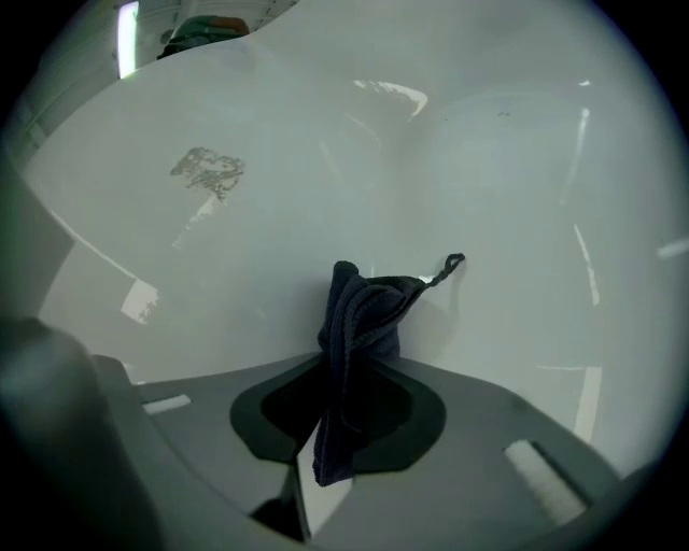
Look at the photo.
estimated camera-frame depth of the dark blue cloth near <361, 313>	99 millimeters
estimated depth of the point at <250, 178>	126 millimeters
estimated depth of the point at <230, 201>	115 millimeters
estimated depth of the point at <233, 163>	118 millimeters
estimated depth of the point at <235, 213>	116 millimeters
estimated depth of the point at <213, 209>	107 millimeters
